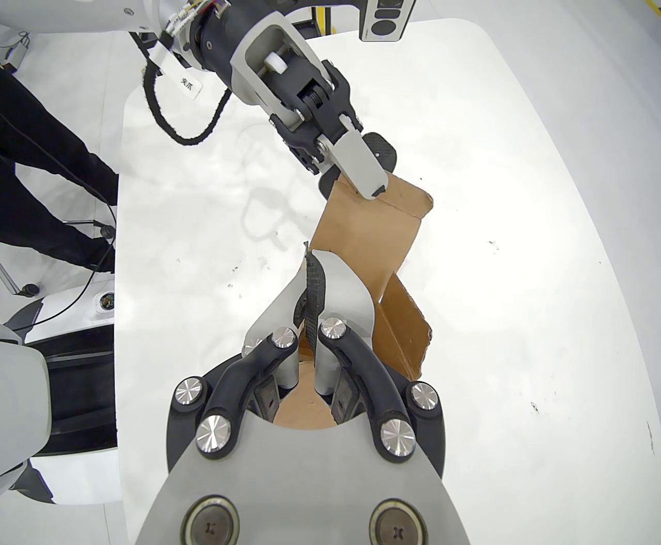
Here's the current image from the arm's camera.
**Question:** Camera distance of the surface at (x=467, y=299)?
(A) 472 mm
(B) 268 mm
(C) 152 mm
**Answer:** B

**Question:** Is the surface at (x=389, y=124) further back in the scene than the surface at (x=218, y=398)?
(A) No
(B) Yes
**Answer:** B

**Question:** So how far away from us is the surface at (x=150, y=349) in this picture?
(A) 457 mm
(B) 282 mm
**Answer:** B

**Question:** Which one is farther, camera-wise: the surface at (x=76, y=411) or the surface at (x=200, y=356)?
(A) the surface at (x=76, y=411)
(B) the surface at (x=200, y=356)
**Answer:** A

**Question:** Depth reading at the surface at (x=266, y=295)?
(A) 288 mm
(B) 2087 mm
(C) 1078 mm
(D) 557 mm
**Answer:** A

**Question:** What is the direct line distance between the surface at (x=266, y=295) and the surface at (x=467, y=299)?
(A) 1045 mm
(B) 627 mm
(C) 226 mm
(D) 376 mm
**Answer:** C

